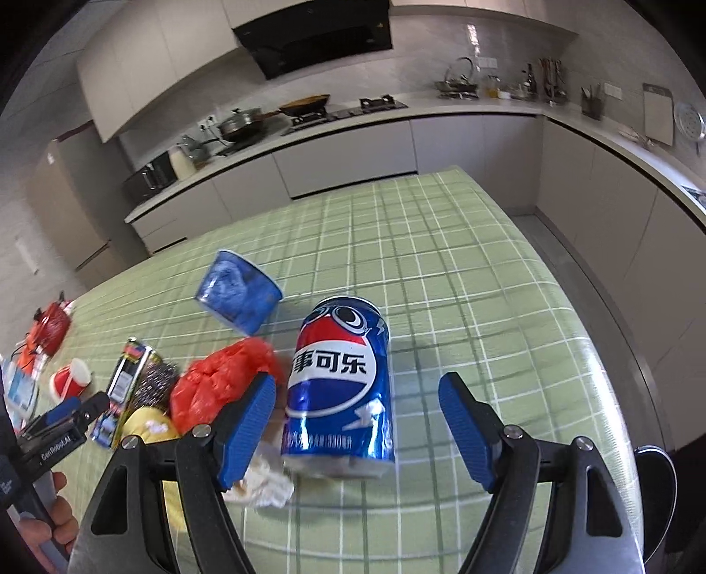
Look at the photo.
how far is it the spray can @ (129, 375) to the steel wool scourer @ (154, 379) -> About 4.9 cm
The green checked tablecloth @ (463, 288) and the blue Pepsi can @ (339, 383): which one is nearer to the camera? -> The blue Pepsi can
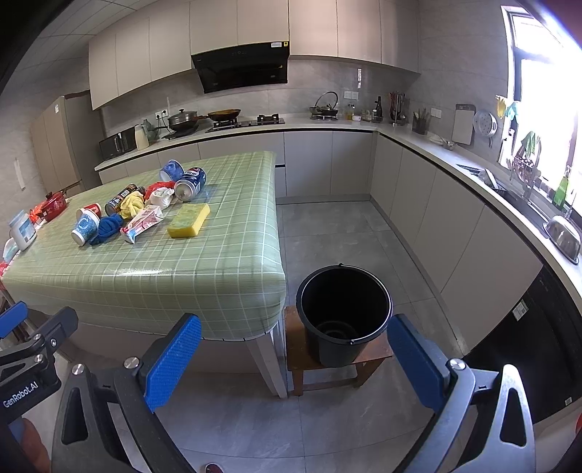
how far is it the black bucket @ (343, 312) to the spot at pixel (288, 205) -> About 167.1 cm
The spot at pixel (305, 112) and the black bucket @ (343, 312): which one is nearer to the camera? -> The black bucket @ (343, 312)
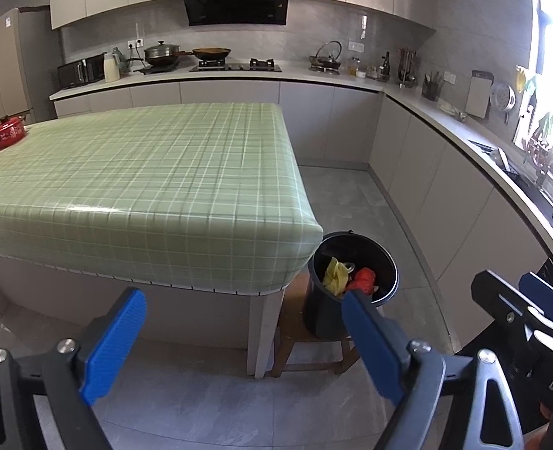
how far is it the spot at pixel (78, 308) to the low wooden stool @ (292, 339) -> About 95.1 cm
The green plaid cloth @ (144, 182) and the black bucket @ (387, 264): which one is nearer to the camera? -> The green plaid cloth
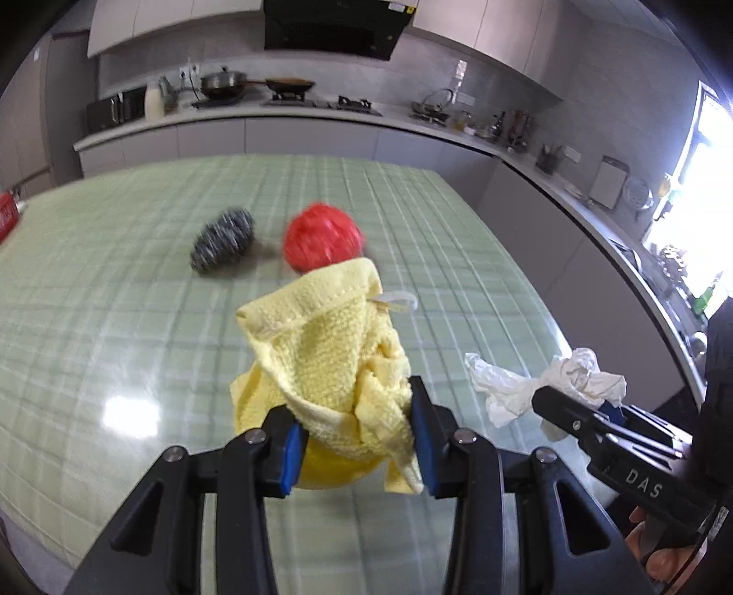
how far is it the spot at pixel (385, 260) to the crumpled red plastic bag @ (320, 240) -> About 9.3 cm
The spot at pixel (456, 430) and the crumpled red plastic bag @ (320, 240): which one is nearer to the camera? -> The spot at pixel (456, 430)
